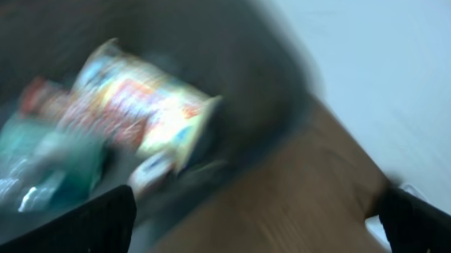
Moving straight along its axis, the tool tip reaches the level of the teal pack @ (46, 164) after 20 cm.
To center on the teal pack @ (46, 164), the arm must translate left.
